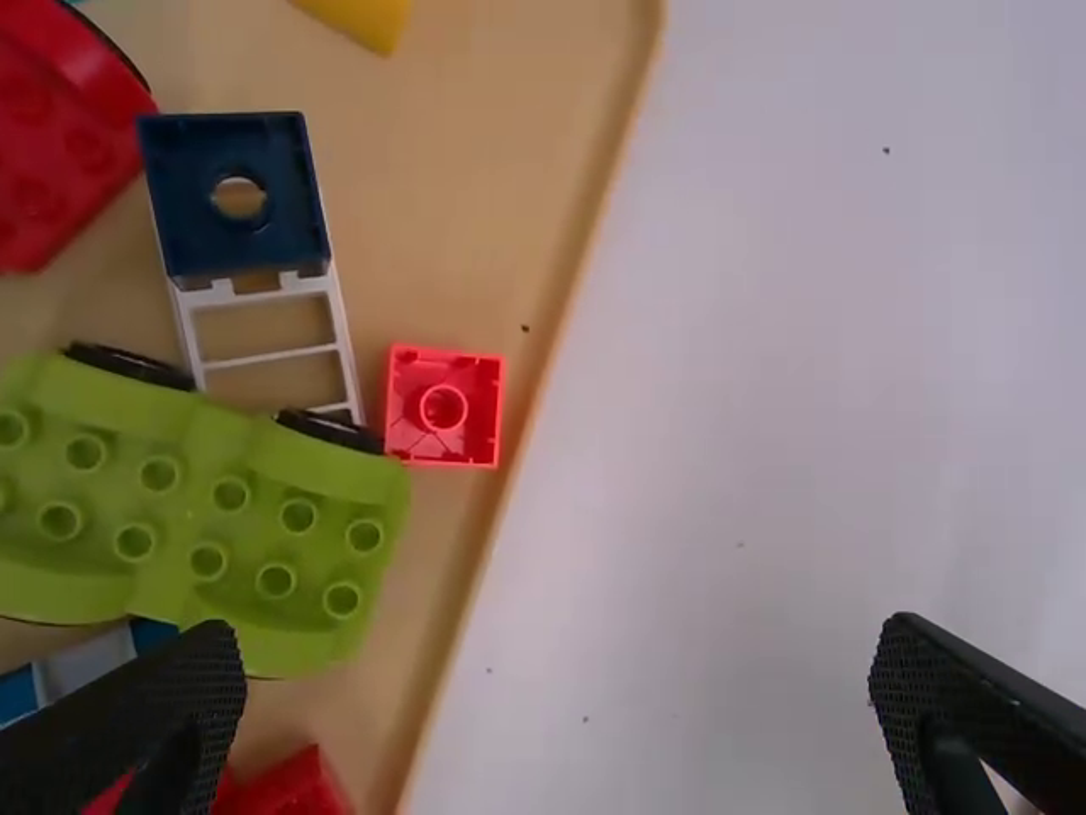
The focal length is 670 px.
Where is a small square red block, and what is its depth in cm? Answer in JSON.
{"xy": [442, 408], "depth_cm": 18.6}
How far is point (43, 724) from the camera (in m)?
0.064
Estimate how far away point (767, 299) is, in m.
0.254
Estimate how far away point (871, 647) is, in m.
0.272
